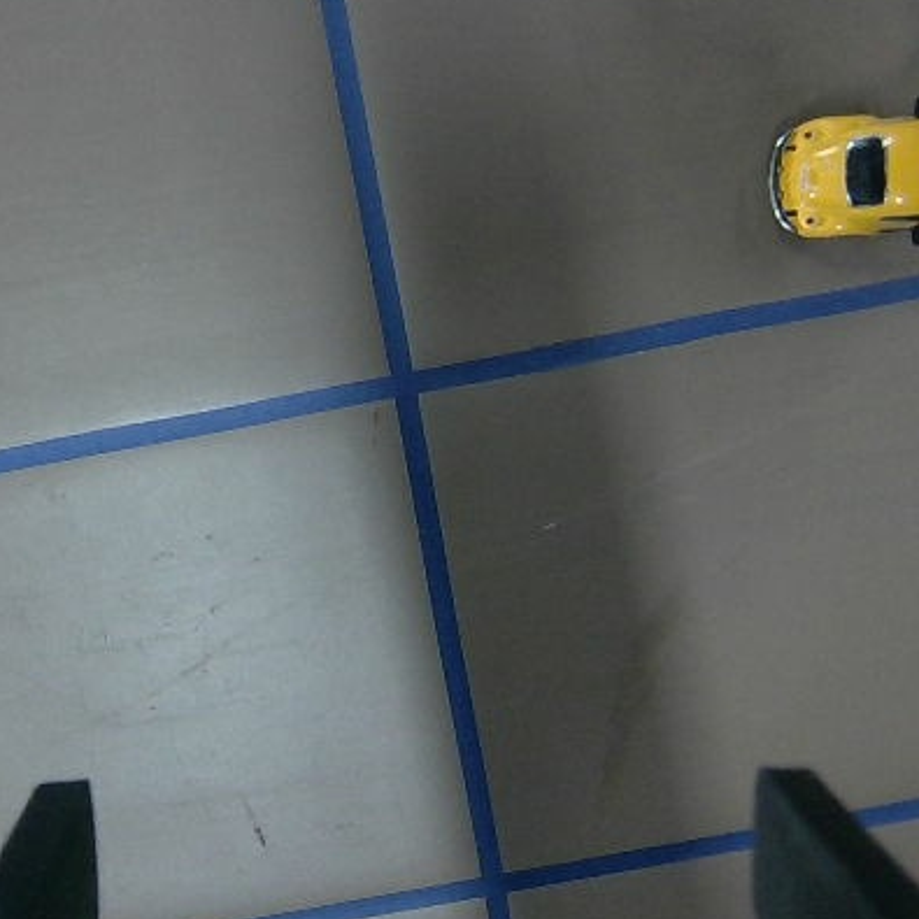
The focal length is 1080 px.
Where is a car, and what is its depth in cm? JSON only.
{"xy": [850, 177], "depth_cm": 41.8}
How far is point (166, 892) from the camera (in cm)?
50.4
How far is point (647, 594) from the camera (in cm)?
48.1
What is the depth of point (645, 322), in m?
0.461
